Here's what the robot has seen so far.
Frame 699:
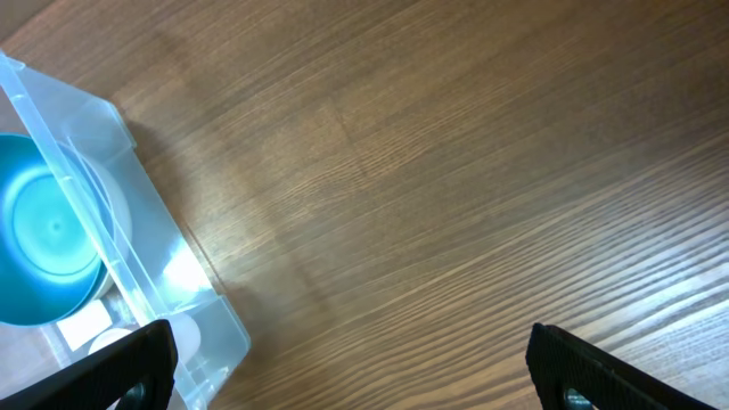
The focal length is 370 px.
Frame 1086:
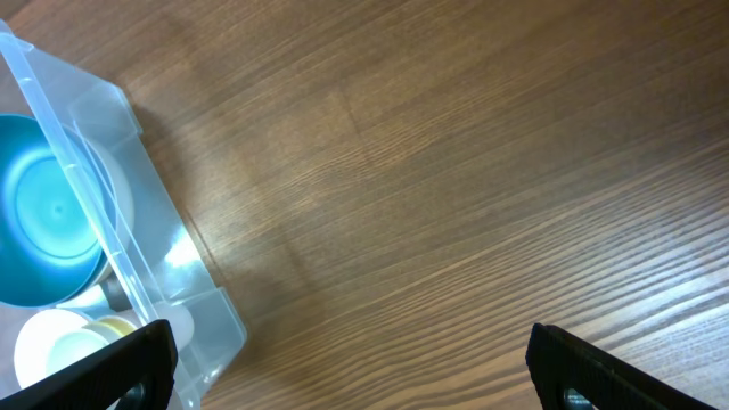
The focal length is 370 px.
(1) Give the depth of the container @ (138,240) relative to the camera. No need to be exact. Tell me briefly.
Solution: The camera is separated from the container @ (138,240) by 329 millimeters.
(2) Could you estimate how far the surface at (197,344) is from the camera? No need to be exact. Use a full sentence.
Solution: The z-distance from the camera to the surface at (197,344) is 334 millimeters.
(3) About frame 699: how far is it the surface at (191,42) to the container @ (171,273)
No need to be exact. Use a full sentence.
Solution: The segment joining the surface at (191,42) and the container @ (171,273) has a length of 261 millimeters.
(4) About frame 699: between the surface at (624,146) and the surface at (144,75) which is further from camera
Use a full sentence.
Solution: Between the surface at (624,146) and the surface at (144,75), the more distant from the lens is the surface at (144,75).
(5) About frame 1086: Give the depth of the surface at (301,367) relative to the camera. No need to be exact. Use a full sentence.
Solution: From where the picture was taken, the surface at (301,367) is about 410 millimeters away.
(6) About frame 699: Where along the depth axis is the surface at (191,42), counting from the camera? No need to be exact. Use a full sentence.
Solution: The distance between the camera and the surface at (191,42) comes out to 421 millimeters.
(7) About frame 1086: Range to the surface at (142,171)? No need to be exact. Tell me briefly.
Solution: The surface at (142,171) sits 399 millimeters from the camera.
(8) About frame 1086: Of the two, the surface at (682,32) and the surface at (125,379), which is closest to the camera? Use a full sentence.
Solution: Of the surface at (682,32) and the surface at (125,379), the camera is closer to the surface at (125,379).
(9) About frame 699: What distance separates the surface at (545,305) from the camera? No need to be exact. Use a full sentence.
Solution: Relative to the camera, the surface at (545,305) sits at a depth of 365 millimeters.
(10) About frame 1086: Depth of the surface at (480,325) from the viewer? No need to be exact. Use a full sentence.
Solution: The surface at (480,325) has a depth from the camera of 376 millimeters.
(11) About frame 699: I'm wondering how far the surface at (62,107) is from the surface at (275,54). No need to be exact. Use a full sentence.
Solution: The distance from the surface at (275,54) to the surface at (62,107) is 210 millimeters.
